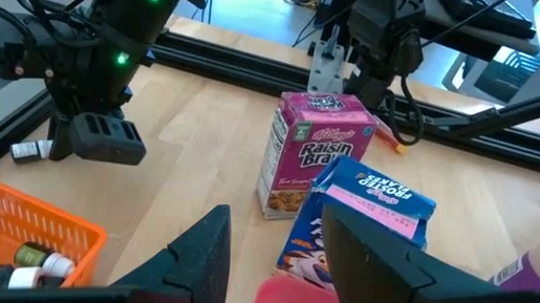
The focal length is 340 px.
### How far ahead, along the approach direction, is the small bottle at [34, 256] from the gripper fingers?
4.3 inches

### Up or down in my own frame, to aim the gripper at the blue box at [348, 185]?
Down

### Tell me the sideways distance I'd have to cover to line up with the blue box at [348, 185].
2.2 inches right

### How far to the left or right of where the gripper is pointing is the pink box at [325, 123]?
2.1 inches right

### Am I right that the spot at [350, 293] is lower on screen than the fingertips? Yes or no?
Yes

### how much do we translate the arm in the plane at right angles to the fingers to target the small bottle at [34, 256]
6.4 inches left, 3.8 inches down

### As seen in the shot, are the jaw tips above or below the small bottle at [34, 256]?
Above

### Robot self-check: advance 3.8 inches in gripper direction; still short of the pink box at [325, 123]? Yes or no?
Yes

